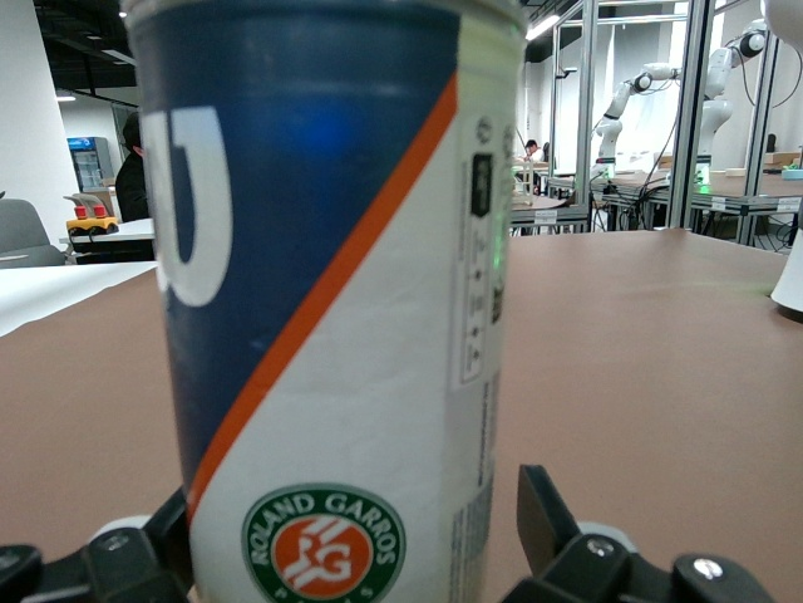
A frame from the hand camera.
Please report the distance between the lens and the can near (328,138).

The depth is 0.074 m.

Which way and how far, horizontally and vertically, to line the fingers up with the can?

Needs 0.001 m to the left and 0.096 m up to point at the can.

